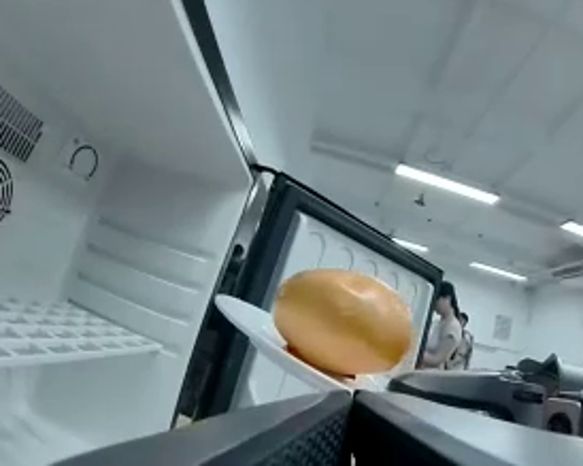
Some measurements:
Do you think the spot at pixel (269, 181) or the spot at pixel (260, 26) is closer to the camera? The spot at pixel (269, 181).
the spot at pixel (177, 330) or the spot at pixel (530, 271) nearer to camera The spot at pixel (177, 330).
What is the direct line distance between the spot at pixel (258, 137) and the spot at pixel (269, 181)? 234 centimeters.
